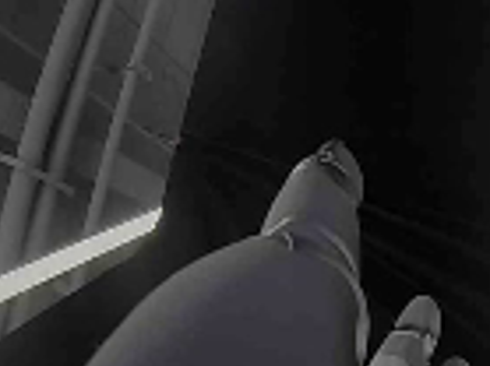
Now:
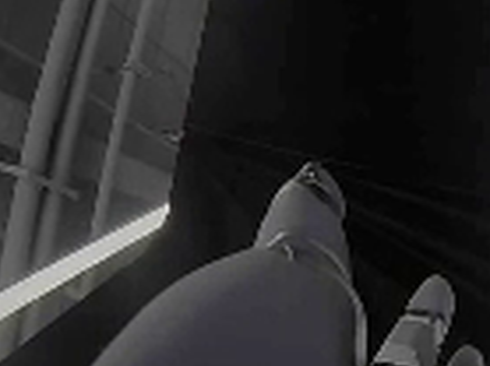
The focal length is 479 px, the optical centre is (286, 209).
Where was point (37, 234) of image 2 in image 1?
[30, 225]
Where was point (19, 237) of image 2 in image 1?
[12, 228]
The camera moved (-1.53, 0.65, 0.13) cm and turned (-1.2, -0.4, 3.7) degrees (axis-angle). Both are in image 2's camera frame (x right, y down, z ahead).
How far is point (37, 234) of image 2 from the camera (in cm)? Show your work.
Match in image 1: (30, 225)
Lens distortion: too large to triangulate
Depth: about 237.2 cm
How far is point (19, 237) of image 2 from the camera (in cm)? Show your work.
Match in image 1: (12, 228)
Lens distortion: too large to triangulate
Depth: about 227.8 cm
